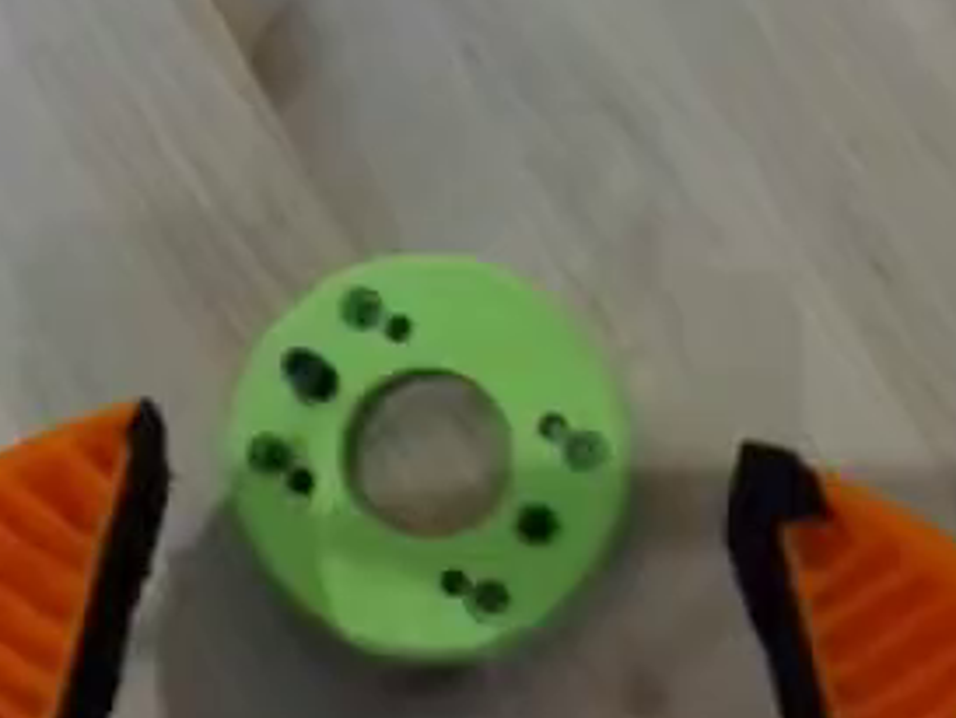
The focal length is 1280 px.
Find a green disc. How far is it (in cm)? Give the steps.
Position in the image: (432, 597)
Edge pixels: (289, 314), (569, 594)
Span in the image = √((569 - 289)² + (594 - 314)²) = 396 px
Physical span ≈ 8.6 cm
Depth = focal length × physical span / span in the image = 1280 × 8.6 / 396 = 27.8 cm
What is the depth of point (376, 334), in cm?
28.1
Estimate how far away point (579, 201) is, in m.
0.300
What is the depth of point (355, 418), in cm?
28.6
